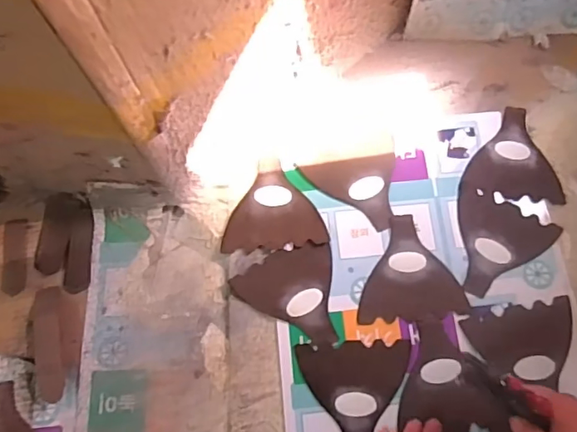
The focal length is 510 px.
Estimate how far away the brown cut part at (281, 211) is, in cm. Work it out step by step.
Endpoints: (221, 238), (329, 238)
Physical span ~ 14.7 cm
Span in the image = 329 - 221 = 108 px
Depth = focal length * physical span / span in the image = 510 * 14.7 / 108 = 69.4 cm
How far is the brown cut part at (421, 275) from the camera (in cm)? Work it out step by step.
Endpoints: (358, 306), (470, 306)
Physical span ~ 14.7 cm
Span in the image = 470 - 358 = 112 px
Depth = focal length * physical span / span in the image = 510 * 14.7 / 112 = 66.9 cm
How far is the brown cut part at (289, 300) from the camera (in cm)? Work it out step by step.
Endpoints: (228, 282), (331, 282)
Physical span ~ 13.3 cm
Span in the image = 331 - 228 = 103 px
Depth = focal length * physical span / span in the image = 510 * 13.3 / 103 = 65.9 cm
